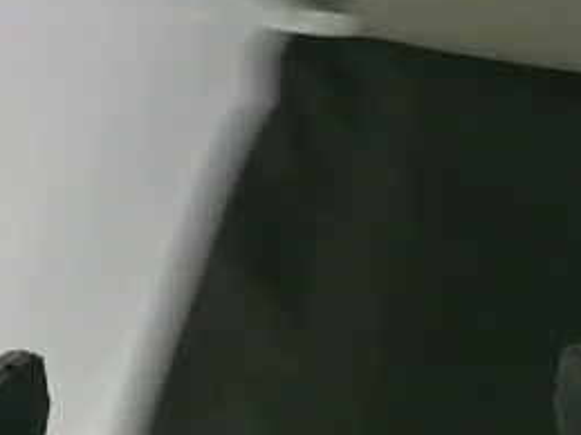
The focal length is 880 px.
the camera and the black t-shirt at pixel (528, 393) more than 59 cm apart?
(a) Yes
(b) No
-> (b) No
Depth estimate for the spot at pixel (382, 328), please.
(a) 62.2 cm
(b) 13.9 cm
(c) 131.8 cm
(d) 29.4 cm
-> (d) 29.4 cm
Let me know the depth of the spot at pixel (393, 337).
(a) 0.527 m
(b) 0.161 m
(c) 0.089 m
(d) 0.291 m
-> (d) 0.291 m
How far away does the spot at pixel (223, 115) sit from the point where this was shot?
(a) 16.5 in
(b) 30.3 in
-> (a) 16.5 in
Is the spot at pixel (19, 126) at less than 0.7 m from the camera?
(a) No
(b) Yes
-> (b) Yes
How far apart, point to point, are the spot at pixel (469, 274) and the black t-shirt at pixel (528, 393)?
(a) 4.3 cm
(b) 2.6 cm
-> (a) 4.3 cm
